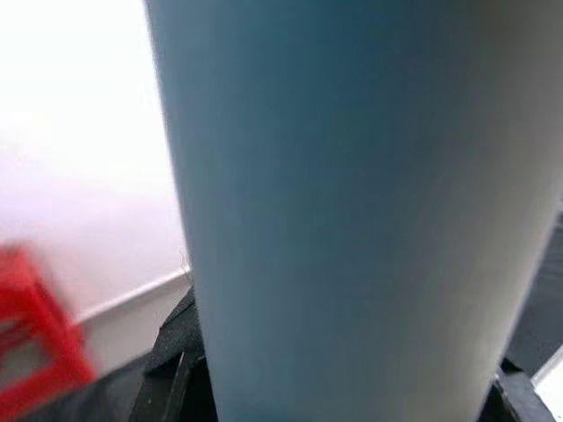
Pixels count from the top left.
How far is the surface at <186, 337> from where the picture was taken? 6.9 centimetres
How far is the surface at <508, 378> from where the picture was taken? 6.4 centimetres
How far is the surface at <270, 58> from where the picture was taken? 3.8 centimetres
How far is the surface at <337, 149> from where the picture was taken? 4.0 centimetres
